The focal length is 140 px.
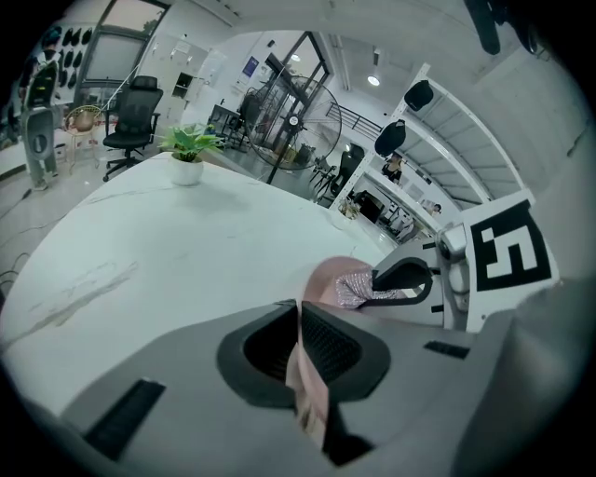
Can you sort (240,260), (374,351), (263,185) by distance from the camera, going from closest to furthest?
(374,351) → (240,260) → (263,185)

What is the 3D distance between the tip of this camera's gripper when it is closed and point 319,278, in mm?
58

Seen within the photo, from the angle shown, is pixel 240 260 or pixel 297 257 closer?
pixel 240 260

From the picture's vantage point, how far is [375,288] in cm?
15.9

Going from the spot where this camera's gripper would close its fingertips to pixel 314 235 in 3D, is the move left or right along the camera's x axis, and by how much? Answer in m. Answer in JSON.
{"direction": "right", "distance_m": 0.028}

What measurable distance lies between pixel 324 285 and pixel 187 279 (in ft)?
0.489

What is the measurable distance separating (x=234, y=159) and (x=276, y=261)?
2686 mm

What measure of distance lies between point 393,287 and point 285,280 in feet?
0.459

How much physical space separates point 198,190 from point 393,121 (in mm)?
1075

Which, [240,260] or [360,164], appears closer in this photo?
[240,260]

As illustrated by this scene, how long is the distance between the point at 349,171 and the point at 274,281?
2.304 m

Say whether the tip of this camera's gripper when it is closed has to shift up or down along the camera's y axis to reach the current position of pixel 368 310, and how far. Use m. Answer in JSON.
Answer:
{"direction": "down", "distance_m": 0.037}

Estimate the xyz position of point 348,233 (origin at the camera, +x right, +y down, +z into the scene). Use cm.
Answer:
(15.8, -0.6, 41.6)

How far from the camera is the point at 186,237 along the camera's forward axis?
0.133 meters

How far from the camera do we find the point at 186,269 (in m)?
0.109

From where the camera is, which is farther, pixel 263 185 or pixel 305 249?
pixel 263 185

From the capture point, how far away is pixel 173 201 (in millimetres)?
156

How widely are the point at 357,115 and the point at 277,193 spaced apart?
5.326 m

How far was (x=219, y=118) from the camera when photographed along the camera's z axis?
2.217 metres

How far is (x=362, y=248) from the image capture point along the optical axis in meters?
0.378

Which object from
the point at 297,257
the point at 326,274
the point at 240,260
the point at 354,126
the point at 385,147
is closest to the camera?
the point at 240,260

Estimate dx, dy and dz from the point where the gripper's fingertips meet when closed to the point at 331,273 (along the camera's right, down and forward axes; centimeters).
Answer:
(3.7, -0.3, 6.9)

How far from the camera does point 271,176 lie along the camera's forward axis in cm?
127.3

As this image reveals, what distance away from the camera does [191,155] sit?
0.176 metres

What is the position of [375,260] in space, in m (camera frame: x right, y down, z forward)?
(0.218, 0.070, 0.357)

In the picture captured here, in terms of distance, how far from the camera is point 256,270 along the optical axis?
0.152 meters

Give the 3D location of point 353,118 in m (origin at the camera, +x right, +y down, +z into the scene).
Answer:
(1.841, -3.821, 3.637)
